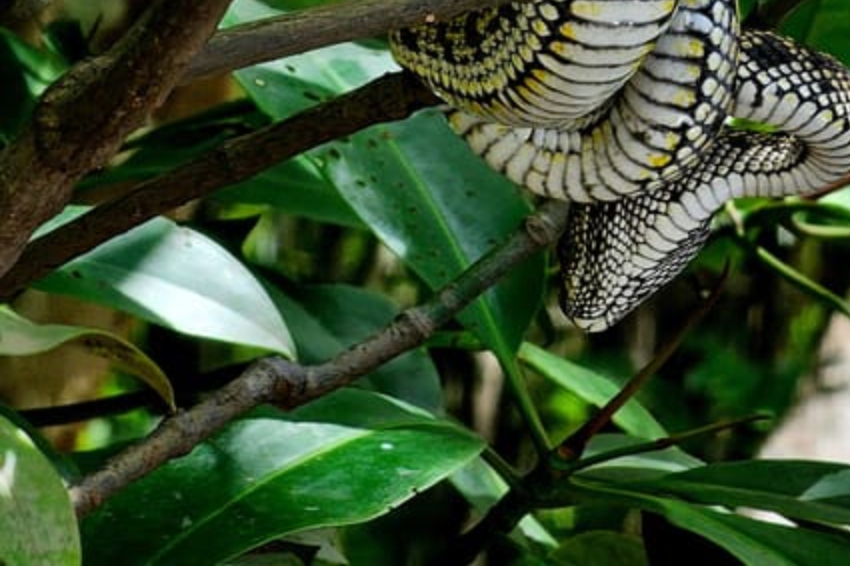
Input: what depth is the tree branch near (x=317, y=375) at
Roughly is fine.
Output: About 863 mm.
